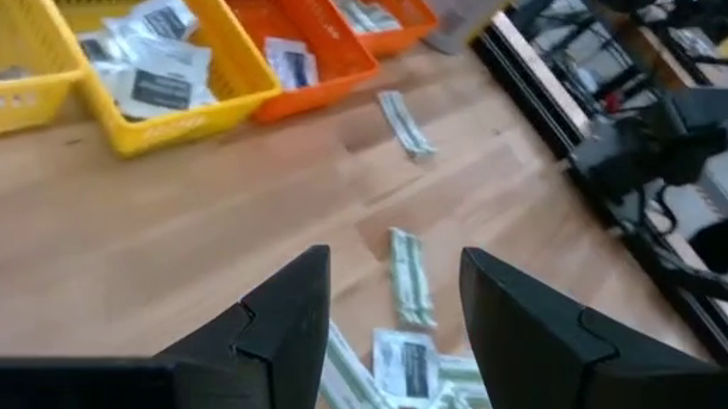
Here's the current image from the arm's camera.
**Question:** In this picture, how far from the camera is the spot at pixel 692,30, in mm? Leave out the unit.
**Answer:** 1469

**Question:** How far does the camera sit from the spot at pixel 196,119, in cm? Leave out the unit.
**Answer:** 27.8

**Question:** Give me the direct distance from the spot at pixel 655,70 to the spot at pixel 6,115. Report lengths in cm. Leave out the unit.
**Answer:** 155.6

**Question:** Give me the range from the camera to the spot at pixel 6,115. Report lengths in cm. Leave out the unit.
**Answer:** 23.5

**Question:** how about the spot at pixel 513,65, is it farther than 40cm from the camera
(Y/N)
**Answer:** Y.

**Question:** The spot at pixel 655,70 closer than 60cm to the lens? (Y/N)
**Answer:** N.

